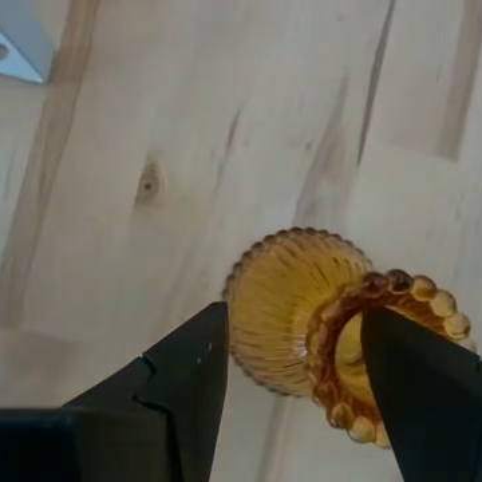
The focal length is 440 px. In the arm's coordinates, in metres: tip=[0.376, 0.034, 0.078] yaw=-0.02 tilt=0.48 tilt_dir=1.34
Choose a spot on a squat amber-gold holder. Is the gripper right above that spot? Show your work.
Squat amber-gold holder: pixel (297, 265)
Going straight down, the gripper lands at: (273, 313)
Error right in the picture ≈ 0.009 m
Error up in the picture ≈ 0.017 m
Picture right, in the arm's axes = (cos(yaw), sin(yaw)) = (cos(-0.02), sin(-0.02)) = (1.000, -0.020)
Picture up, in the arm's axes = (-sin(yaw), cos(yaw)) = (0.020, 1.000)
Move = error right × picture right + error up × picture up = 0.009 × (1.000, -0.020) + 0.017 × (0.020, 1.000) = (0.009, 0.017) m
New position = tip + move = (0.376, 0.034) + (0.009, 0.017) = (0.385, 0.051) m
Distance to move = √(0.009² + 0.017²) = 0.019 m
Lined up (within 0.02 m)? 0.019 < 0.02, so yes
